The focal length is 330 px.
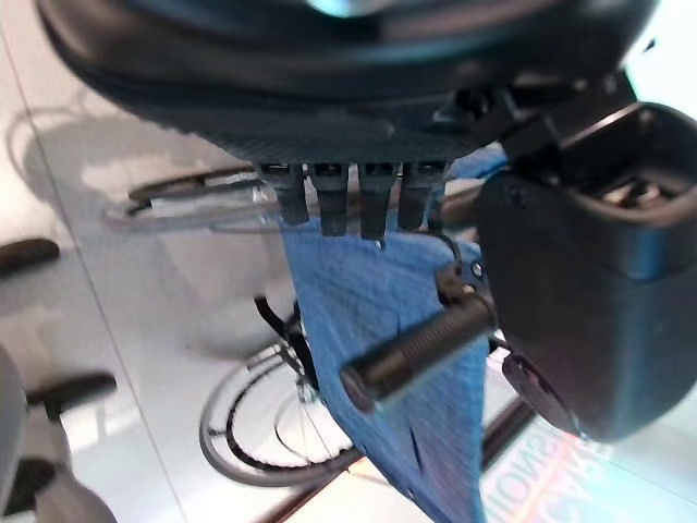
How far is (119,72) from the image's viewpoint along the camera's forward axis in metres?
0.045

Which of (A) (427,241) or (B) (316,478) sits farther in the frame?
(B) (316,478)

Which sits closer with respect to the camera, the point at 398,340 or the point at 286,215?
the point at 286,215

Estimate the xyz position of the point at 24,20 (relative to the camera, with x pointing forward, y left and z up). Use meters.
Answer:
(0.492, 0.528, 0.391)

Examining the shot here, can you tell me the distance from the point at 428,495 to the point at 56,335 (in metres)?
0.710

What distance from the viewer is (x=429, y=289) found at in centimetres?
31.3

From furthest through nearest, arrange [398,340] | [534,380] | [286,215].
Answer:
[398,340] → [286,215] → [534,380]

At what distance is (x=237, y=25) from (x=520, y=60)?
38 millimetres

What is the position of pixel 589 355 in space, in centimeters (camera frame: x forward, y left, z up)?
(6.4, -4.3, -1.6)

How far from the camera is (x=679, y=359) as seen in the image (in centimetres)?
5.8

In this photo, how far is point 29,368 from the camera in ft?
1.970

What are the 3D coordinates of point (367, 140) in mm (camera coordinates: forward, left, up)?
(66, -1, 26)

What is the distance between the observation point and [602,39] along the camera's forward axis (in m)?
0.044

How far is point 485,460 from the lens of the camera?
571mm

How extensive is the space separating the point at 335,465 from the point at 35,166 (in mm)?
742

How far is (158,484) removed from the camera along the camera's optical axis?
32.22 inches

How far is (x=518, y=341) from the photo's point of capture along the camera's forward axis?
0.085m

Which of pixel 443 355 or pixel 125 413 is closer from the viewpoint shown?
pixel 443 355

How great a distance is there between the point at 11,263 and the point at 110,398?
0.332 meters

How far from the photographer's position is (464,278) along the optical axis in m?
0.248

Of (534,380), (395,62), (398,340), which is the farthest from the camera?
(398,340)

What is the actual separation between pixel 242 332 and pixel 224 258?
0.210m

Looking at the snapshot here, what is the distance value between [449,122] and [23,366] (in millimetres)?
853
